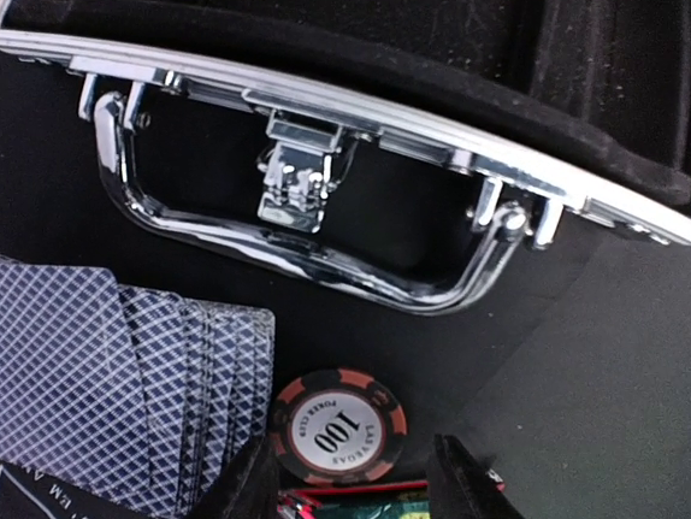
Input: Is the red-and-black chip @ (337, 425) further away from the camera than the spot at (259, 41)? (yes/no)
Output: yes
Input: Quick one: depth of the open case @ (367, 100), in cm? Digits only.
Output: 7.5
Input: What's the as-the-crow-flies distance from the spot at (418, 337) to the open case @ (367, 100), in cm? Digits only.
Output: 6.4
Input: Which is farther from the spot the photo was taken from, the spot at (418, 337) or the spot at (211, 400)?
Output: spot at (418, 337)
Input: What depth would a depth sensor at the camera report for the cards @ (104, 384), in cm? Digits only.
Output: 8.5
Input: From where this photo was taken, how far away is the spot at (281, 494), in cm? Digits only.
Output: 11.1
Input: How far back from the lens is the spot at (365, 395), in cm? Digits only.
Output: 10.9
Input: i need the depth for the spot at (526, 372)
In cm, please. Digits only.
Output: 11.0
